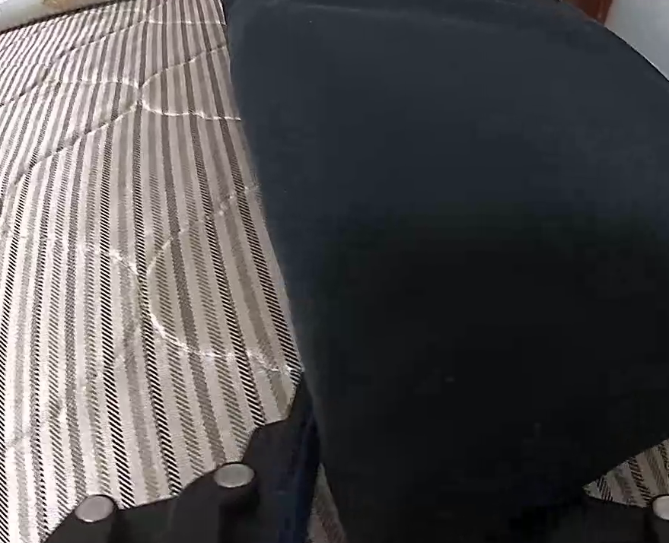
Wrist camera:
foreground pick, the spot at column 108, row 167 vs the spot at column 341, row 446: The spot at column 341, row 446.
more distant of the spot at column 259, row 319 / the spot at column 349, row 487: The spot at column 259, row 319.
depth reading for the spot at column 469, row 500: 81 millimetres.
distance from camera to the spot at column 104, row 528: 66 millimetres.
